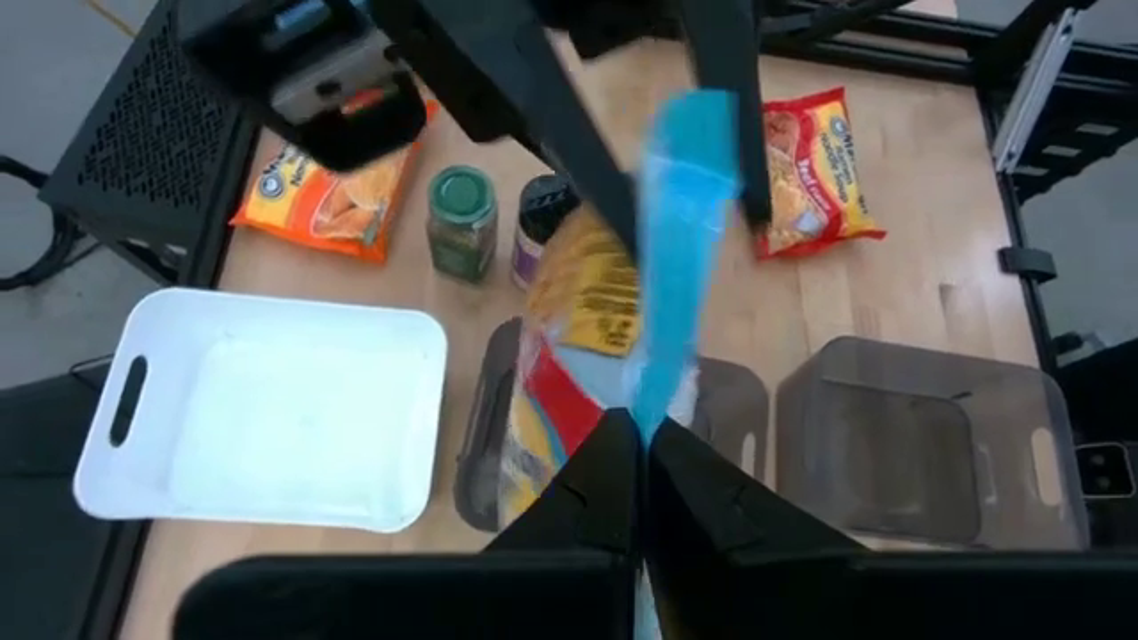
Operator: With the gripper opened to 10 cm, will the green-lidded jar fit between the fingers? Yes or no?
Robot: Yes
